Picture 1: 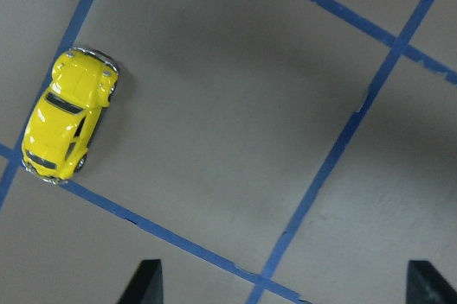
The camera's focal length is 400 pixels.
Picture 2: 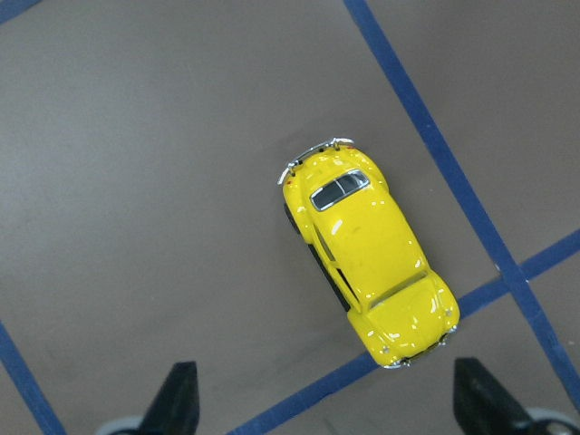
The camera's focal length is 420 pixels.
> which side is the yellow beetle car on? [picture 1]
Left
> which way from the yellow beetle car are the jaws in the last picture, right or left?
Left
